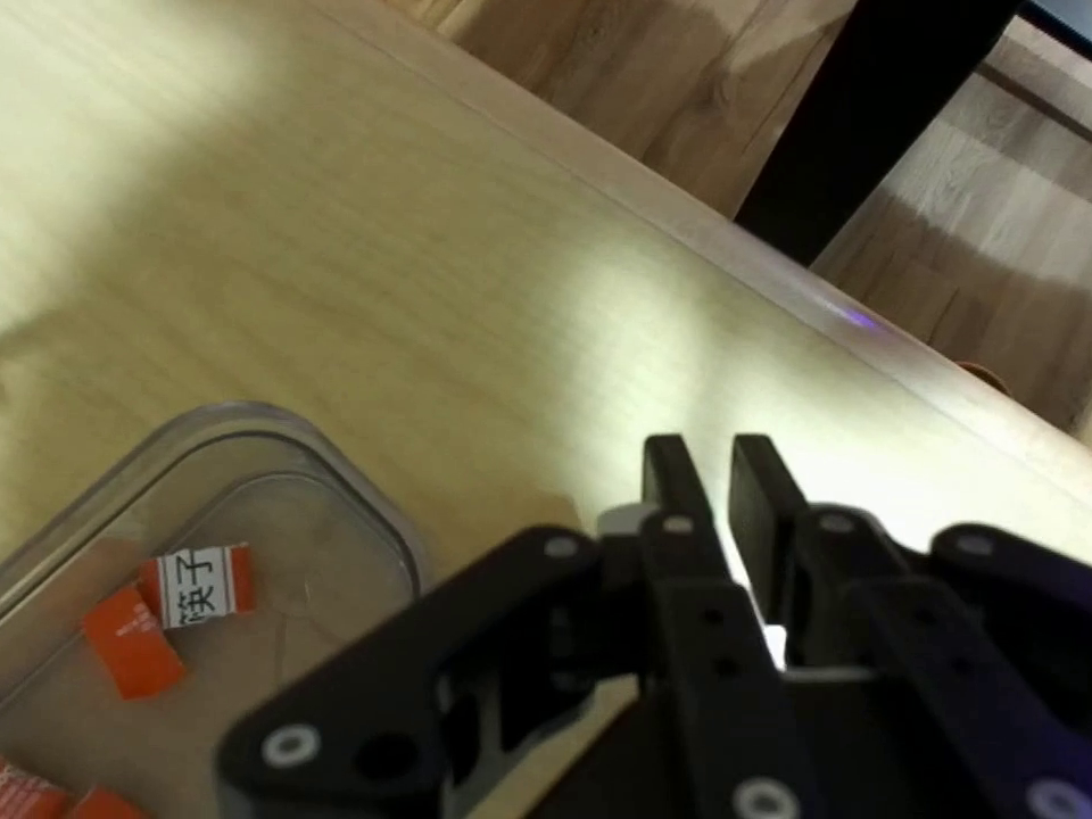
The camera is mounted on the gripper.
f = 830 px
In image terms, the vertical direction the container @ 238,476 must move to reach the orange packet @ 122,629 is down.
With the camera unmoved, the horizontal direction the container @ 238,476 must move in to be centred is right.
